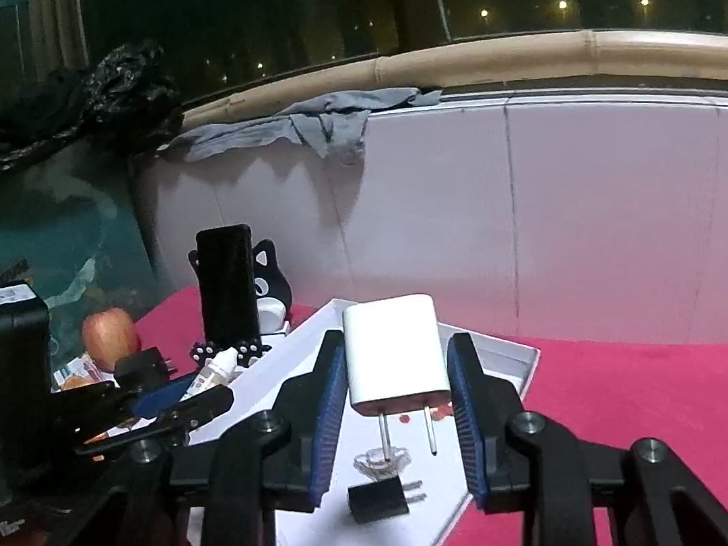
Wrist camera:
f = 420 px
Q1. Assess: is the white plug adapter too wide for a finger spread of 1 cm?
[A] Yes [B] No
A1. A

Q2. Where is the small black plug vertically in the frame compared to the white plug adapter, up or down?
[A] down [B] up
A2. A

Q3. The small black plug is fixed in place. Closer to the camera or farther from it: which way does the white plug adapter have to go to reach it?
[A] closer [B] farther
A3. B

